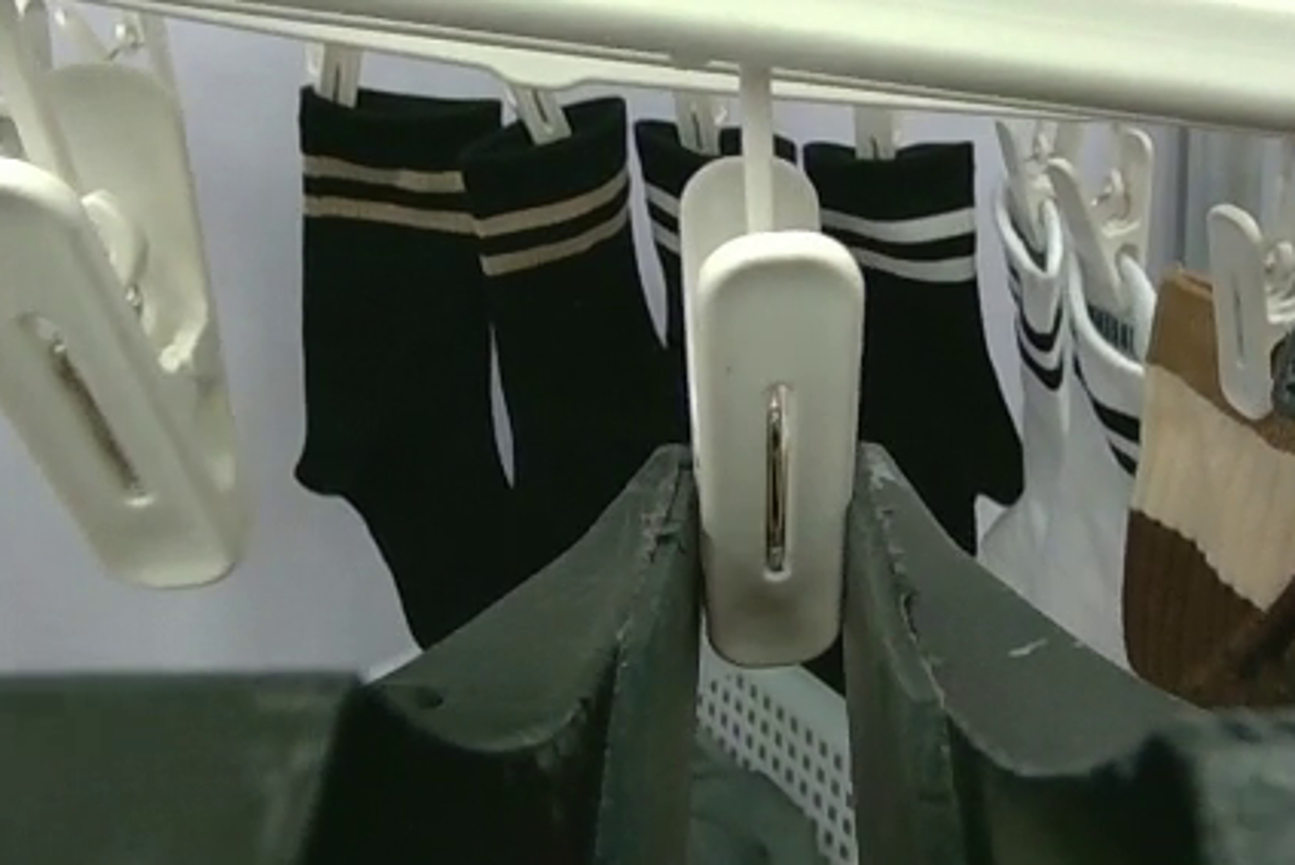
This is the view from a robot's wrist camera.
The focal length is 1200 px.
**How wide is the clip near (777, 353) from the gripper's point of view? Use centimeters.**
Approximately 1.7 cm.

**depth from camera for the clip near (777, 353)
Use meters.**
It's roughly 0.115 m from the lens.

